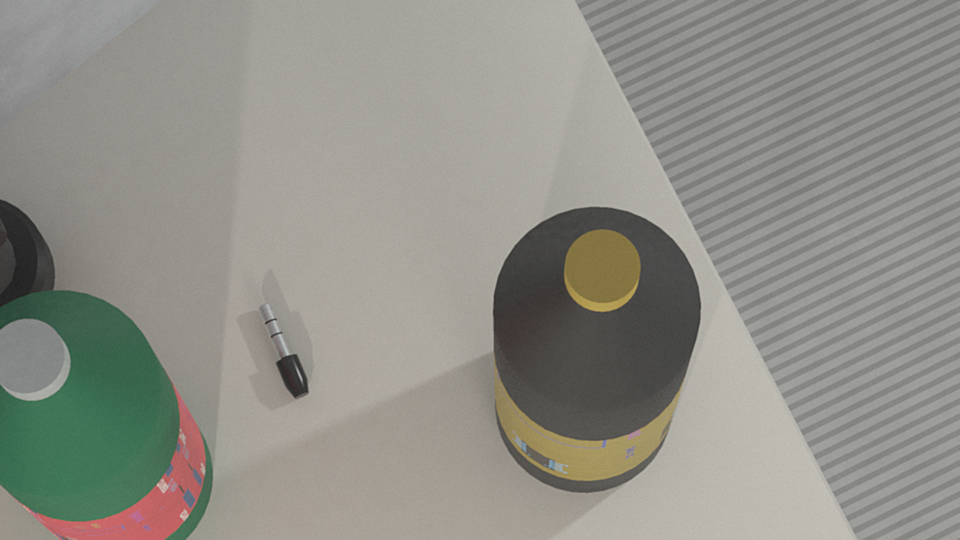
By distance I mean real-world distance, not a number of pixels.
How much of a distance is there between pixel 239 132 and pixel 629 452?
11.08 inches

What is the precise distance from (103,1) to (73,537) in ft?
0.900

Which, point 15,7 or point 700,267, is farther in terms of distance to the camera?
point 700,267

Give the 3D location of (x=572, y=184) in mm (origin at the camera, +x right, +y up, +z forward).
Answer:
(47, 43, 1526)

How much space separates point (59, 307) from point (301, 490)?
27.1cm

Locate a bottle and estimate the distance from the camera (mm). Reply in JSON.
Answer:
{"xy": [95, 424], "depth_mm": 1235}

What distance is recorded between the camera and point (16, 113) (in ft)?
5.030

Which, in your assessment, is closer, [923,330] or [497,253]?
[497,253]

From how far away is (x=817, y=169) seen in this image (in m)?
2.355

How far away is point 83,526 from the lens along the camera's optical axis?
4.428 ft

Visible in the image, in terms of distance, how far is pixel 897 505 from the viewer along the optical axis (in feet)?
7.532

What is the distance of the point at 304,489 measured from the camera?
1.493 meters

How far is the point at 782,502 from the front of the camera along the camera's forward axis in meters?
1.489

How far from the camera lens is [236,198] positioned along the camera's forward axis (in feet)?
5.006

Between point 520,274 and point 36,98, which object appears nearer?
point 520,274

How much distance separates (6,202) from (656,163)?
12.84 inches

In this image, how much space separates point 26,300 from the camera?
1.269 m

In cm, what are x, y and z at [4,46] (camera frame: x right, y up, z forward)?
(-22.7, 10.7, 144.5)
